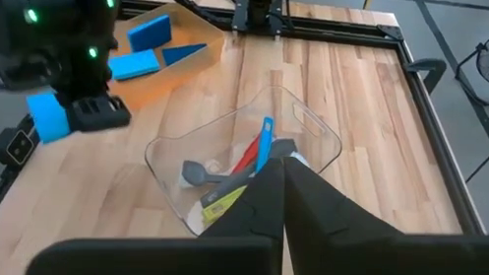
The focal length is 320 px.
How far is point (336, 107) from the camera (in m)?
0.668
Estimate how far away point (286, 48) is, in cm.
78.9
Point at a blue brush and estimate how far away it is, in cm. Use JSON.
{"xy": [266, 142], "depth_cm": 54.2}
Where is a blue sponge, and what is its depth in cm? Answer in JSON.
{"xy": [150, 34], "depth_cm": 70.8}
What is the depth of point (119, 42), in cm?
68.8
